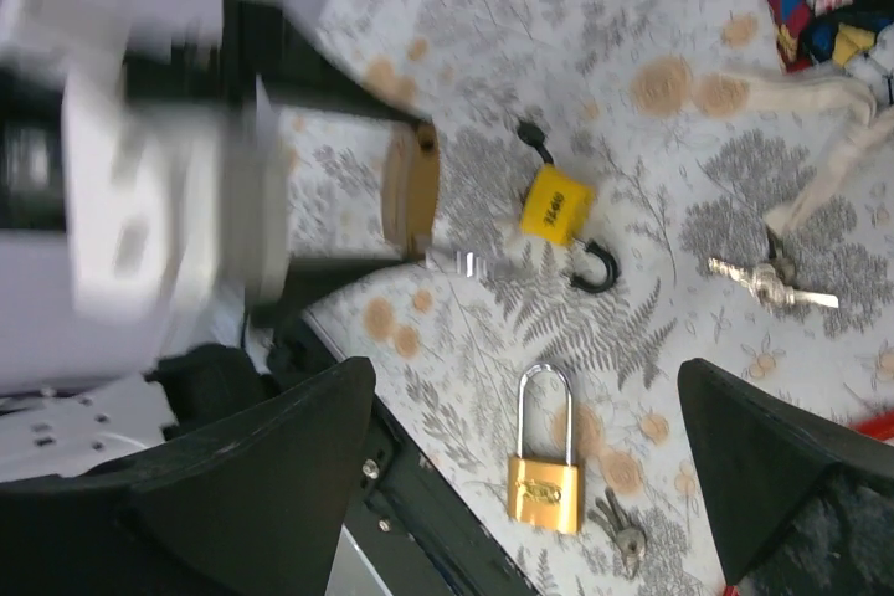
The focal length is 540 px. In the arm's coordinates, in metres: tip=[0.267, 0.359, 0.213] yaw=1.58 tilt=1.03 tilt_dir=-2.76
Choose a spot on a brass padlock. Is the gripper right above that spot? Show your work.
Brass padlock: at (544, 503)
Spot straight below the gripper: (712, 347)
Offset right in the picture ≈ -0.113 m
Offset up in the picture ≈ -0.108 m
Picture right, in the arm's axes = (cos(yaw), sin(yaw)) = (cos(1.58), sin(1.58)) = (-0.009, 1.000)
Picture up, in the arm's axes = (-sin(yaw), cos(yaw)) = (-1.000, -0.009)
Move = offset right × picture right + offset up × picture up = -0.113 × (-0.009, 1.000) + (-0.108) × (-1.000, -0.009) = (0.109, -0.112) m
New position = tip + move = (0.267, 0.359) + (0.109, -0.112) = (0.376, 0.247) m
Length of the move = √(0.109² + (-0.112)²) = 0.156 m
Lined up (within 0.02 m)? 0.156 ≥ 0.02, so no
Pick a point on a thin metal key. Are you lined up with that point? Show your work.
Thin metal key: at (623, 533)
Spot straight below the gripper: (712, 347)
Offset right in the picture ≈ -0.058 m
Offset up in the picture ≈ -0.120 m
Picture right, in the arm's axes = (cos(yaw), sin(yaw)) = (cos(1.58), sin(1.58)) = (-0.009, 1.000)
Picture up, in the arm's axes = (-sin(yaw), cos(yaw)) = (-1.000, -0.009)
Move = offset right × picture right + offset up × picture up = -0.058 × (-0.009, 1.000) + (-0.120) × (-1.000, -0.009) = (0.121, -0.057) m
New position = tip + move = (0.267, 0.359) + (0.121, -0.057) = (0.388, 0.302) m
Length of the move = √(0.121² + (-0.057)²) = 0.134 m
Lined up (within 0.02 m)? 0.134 ≥ 0.02, so no
